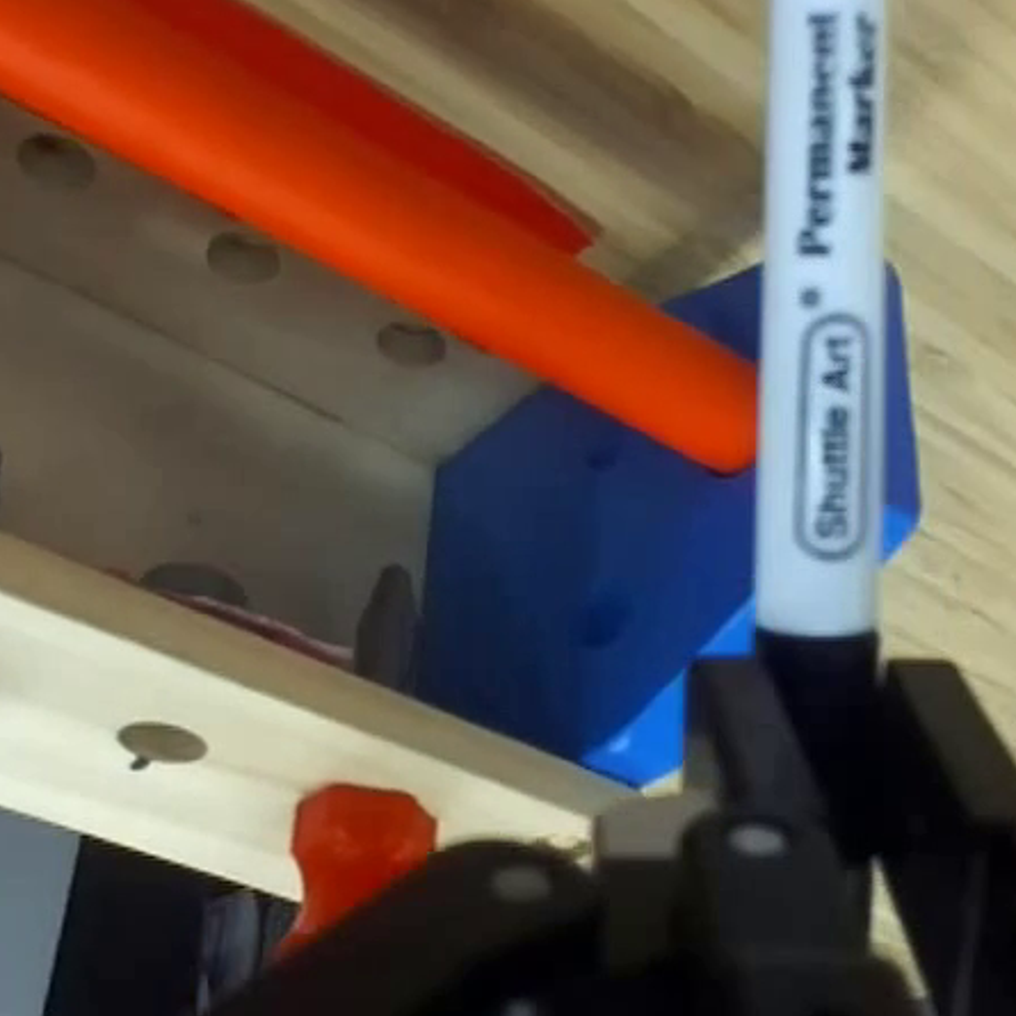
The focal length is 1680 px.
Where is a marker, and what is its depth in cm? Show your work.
Location: (816, 539)
Endpoints: (765, 237), (881, 240)
Apparent size = √((881 - 765)² + (240 - 237)²) = 116 px
Actual size ≈ 1.1 cm
Depth = focal length · actual size / apparent size = 1680 · 1.1 / 116 = 15.9 cm
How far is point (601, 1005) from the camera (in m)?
0.120
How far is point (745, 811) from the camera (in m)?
0.132
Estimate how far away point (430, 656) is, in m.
0.356
